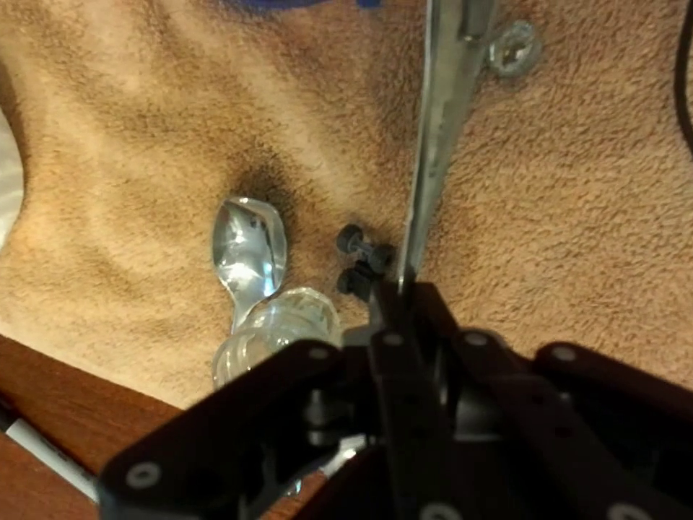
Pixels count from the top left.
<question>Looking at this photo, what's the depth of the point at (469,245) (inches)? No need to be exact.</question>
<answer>10</answer>
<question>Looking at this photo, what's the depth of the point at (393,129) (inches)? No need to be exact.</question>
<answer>9</answer>
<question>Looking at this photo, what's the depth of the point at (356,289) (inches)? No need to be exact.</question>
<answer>10</answer>
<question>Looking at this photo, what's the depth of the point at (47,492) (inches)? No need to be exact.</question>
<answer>14</answer>
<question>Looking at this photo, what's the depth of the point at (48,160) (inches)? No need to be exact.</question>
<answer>10</answer>
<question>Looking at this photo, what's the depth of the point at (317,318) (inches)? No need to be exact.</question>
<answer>10</answer>
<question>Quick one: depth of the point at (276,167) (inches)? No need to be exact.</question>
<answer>10</answer>
